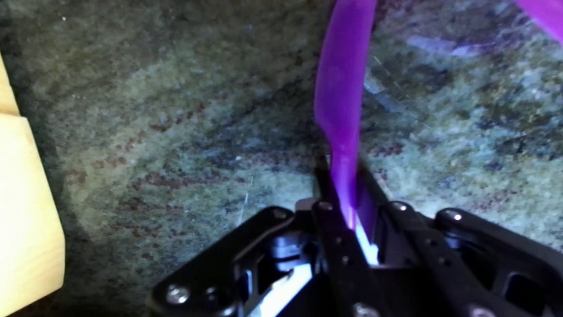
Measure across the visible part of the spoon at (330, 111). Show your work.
Physical span ≈ 2.1 cm
Edges: (314, 110), (360, 114)
Span in pixels = sqrt((360 - 314)^2 + (114 - 110)^2) = 46 px
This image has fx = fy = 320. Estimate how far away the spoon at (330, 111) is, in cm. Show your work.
Depth = focal length * physical span / span in pixels = 320 * 2.1 / 46 = 14.6 cm
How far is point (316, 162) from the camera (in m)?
0.168
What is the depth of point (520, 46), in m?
0.146
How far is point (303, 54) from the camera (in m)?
0.148
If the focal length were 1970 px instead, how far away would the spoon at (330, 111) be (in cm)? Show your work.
Depth = focal length * physical span / span in pixels = 1970 * 2.1 / 46 = 89.9 cm
